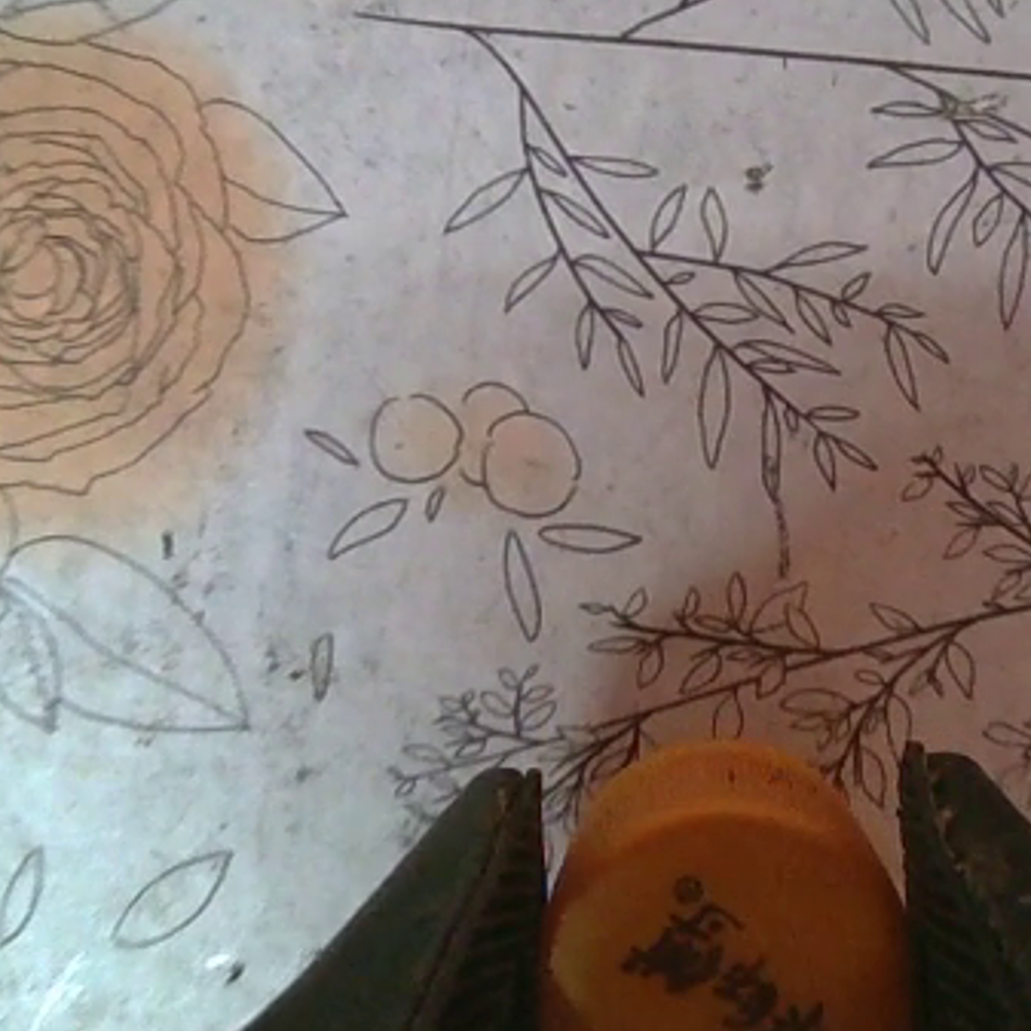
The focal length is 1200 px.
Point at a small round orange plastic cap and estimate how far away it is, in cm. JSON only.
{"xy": [726, 919], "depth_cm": 8.6}
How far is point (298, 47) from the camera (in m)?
0.107
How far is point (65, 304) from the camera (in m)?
0.106
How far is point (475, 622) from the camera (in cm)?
10.6
